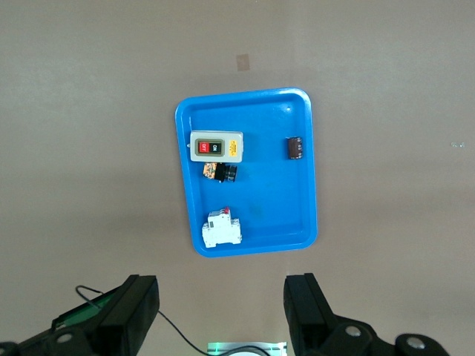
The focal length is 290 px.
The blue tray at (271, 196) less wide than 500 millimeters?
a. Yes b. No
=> a
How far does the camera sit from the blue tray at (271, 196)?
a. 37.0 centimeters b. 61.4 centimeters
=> b
